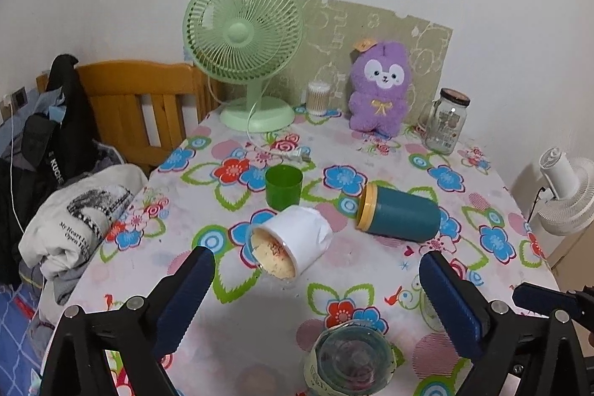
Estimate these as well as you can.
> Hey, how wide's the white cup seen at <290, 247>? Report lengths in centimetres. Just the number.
6.4
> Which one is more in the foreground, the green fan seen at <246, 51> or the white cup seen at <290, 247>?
white cup
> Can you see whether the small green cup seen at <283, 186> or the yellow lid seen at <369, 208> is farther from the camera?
small green cup
